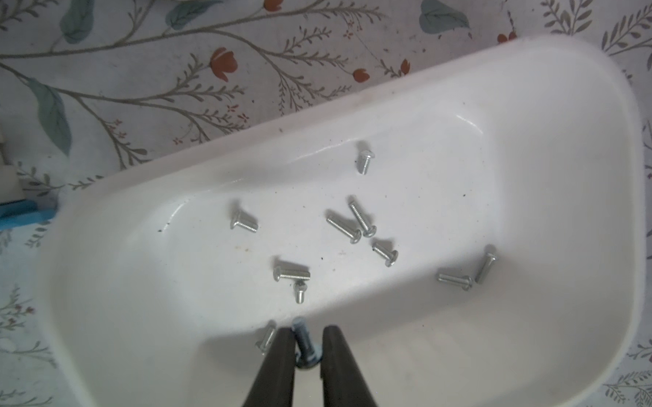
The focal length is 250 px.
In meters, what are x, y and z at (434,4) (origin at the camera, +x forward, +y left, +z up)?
(0.141, -0.061, 0.106)

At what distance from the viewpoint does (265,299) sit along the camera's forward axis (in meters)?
0.161

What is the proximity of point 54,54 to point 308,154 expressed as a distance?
146 millimetres

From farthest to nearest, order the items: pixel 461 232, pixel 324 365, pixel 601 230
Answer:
pixel 461 232 → pixel 601 230 → pixel 324 365

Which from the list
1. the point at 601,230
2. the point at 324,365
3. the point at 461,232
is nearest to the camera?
the point at 324,365

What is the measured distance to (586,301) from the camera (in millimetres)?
132

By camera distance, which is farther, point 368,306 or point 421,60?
point 368,306

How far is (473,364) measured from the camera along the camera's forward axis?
14.8 centimetres

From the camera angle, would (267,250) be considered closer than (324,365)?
No

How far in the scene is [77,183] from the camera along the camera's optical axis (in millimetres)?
138

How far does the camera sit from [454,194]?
0.163 meters

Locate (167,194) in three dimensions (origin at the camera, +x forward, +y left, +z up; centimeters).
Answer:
(14.1, 9.4, 0.5)

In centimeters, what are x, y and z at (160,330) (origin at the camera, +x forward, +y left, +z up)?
(14.3, 9.9, -7.1)

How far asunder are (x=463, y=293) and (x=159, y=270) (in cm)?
20.2

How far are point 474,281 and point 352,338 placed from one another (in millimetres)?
93

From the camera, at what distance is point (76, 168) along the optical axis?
0.136 metres

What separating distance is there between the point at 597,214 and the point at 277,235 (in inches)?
6.35

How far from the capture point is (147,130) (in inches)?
5.38

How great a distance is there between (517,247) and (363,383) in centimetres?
15.5

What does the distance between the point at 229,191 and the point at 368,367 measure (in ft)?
0.462

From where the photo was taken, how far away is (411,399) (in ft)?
0.462

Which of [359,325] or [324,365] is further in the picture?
[359,325]

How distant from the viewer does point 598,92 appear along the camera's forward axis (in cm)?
10.5
